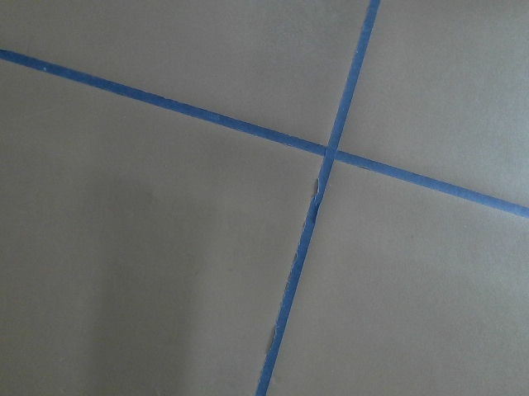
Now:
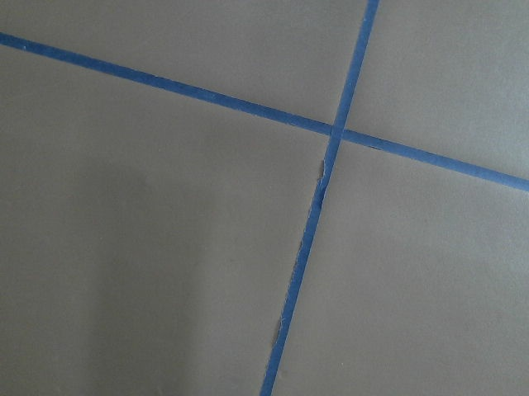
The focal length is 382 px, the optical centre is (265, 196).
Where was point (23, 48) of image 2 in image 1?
[44, 69]
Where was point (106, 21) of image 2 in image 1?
[121, 47]
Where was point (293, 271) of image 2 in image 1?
[288, 281]
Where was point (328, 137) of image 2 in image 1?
[322, 157]
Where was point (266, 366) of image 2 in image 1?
[260, 372]
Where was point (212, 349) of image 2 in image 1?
[209, 354]
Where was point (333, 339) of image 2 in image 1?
[324, 347]
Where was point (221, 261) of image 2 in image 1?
[221, 270]
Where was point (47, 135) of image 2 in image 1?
[62, 150]
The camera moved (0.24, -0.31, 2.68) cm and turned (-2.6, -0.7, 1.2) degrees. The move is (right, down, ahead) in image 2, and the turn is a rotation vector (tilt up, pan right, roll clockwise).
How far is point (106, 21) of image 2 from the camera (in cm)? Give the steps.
Same point in image 1: (121, 47)
Lens distortion: small
Without the rotation = (121, 47) rotated by (2.6, 0.7, -1.2) degrees = (120, 30)
Shift in x = 120 − 106 = 14 px
Pixels from centre = 120 − 265 = -145 px
Depth = (focal length × move right − pixels from centre × move ahead) ÷ shift = (382 × 0.24 − (-145) × 2.68) ÷ 14 = (91.68 − (-388.6)) ÷ 14 = 480.28 ÷ 14 = 34.3 cm
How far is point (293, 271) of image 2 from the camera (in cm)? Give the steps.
Same point in image 1: (288, 281)
Lens distortion: small
Without the rotation = (288, 281) rotated by (2.6, 0.7, -1.2) degrees = (294, 262)
Shift in y = 262 − 271 = -9 px, too small to triangulate
Estimated depth ≈ 35.4 cm
